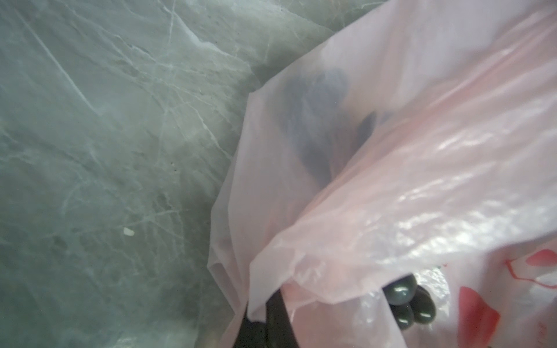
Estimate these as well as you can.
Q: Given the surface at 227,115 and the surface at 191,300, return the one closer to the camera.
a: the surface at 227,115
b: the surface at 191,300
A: b
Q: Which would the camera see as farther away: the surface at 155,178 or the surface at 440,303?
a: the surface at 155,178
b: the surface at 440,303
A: b
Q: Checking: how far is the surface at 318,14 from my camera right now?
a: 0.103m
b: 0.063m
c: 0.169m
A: c
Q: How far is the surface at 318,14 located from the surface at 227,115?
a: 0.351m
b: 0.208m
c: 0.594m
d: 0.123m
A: d
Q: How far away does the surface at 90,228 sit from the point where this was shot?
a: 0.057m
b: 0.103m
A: b
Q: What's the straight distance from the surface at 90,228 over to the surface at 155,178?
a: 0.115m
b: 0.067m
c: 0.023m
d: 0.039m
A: d
